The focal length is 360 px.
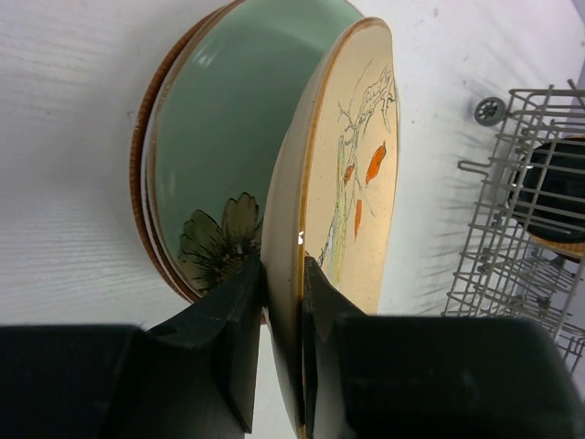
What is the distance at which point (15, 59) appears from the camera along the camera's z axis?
0.501 feet

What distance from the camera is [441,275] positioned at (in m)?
0.516

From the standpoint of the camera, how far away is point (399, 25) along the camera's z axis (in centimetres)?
31.0

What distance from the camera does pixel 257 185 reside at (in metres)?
0.205

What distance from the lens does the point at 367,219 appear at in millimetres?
241

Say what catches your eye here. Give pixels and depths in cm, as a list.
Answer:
- pale green plate [229,137]: 18.3 cm

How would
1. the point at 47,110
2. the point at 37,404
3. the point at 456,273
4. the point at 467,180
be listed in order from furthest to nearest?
the point at 456,273, the point at 467,180, the point at 47,110, the point at 37,404

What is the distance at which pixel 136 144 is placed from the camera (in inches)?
6.23

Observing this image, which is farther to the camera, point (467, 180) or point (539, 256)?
point (539, 256)

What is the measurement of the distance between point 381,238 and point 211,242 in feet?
0.419

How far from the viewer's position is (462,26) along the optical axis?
37.7 cm

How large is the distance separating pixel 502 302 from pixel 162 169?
732 mm

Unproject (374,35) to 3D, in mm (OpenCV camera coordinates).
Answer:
(39, -94, 175)

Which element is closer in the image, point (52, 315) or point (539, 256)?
point (52, 315)

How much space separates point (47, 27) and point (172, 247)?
0.112 metres

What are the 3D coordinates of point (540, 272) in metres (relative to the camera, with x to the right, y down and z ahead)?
(0.530, 0.103, 0.761)

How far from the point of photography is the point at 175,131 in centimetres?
16.0

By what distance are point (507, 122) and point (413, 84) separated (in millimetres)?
257
